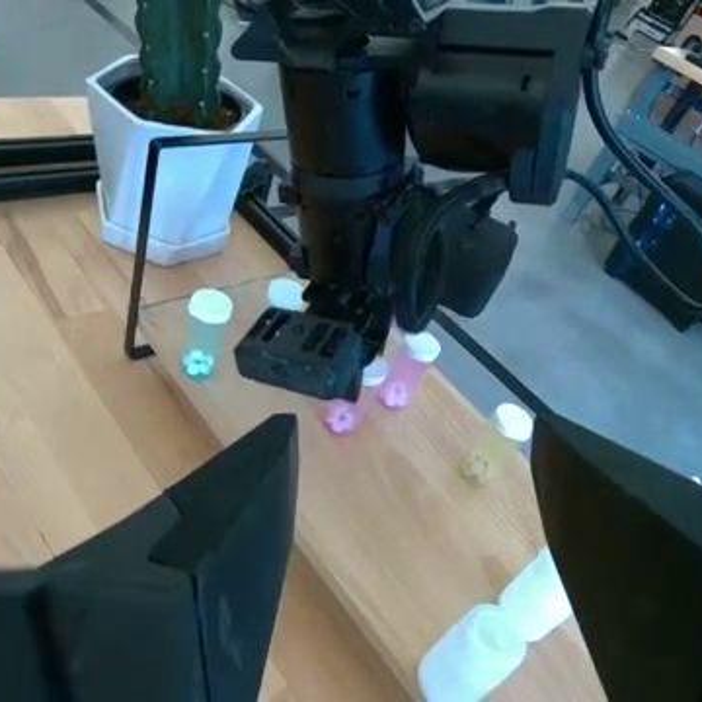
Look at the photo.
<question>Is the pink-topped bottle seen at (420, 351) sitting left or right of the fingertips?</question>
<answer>Going by the photo, right.</answer>
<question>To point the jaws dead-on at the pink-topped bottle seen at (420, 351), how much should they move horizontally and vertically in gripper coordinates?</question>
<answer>To center the pink-topped bottle seen at (420, 351) on the tool axis, the gripper moves 0.040 meters right and 0.105 meters down.</answer>
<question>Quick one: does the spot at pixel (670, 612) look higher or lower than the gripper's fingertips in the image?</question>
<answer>In the image, the spot at pixel (670, 612) appears lower than the gripper's fingertips.</answer>
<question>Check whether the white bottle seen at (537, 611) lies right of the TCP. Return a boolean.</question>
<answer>true</answer>
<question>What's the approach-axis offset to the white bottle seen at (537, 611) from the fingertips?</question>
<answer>Roughly 0.181 meters ahead of the tips.</answer>
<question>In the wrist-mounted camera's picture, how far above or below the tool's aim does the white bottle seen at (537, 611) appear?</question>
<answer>Go 0.208 meters down.</answer>
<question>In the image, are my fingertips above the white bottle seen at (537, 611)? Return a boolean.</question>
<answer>True.</answer>
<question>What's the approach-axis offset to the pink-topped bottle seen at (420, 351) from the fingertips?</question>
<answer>The pink-topped bottle seen at (420, 351) is 0.315 meters ahead.</answer>
